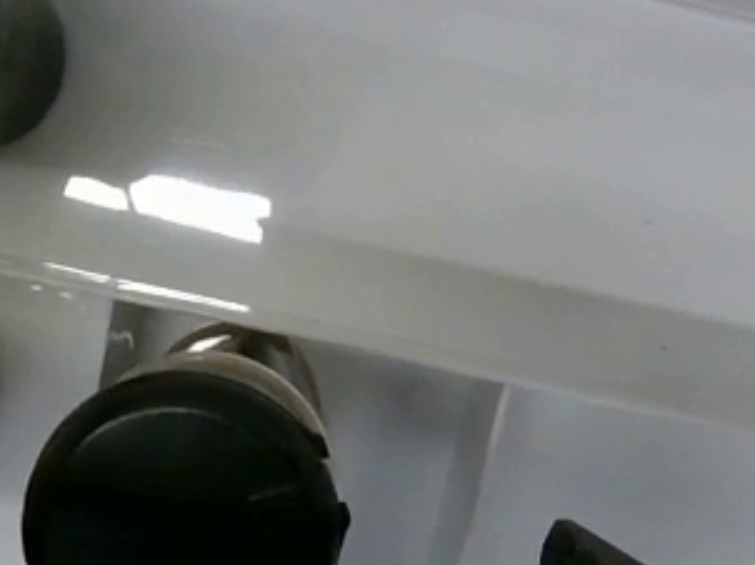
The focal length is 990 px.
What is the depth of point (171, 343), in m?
0.23
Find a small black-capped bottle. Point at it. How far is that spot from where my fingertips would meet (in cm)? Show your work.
Where the fingertips would meet: at (263, 541), depth ≈ 14.9 cm
Small black-capped bottle: at (186, 523), depth ≈ 12.2 cm
Forward = object depth - fingertip depth = 12.2 - 14.9 = -2.7 cm
Right of the fingertips ≈ -0.9 cm
Down from the fingertips ≈ -0.6 cm
Distance = √(forward² + right² + down²) = √((-2.7)² + (-0.9)² + (-0.6)²) = 2.9 cm
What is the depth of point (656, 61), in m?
0.21
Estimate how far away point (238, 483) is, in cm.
12.1
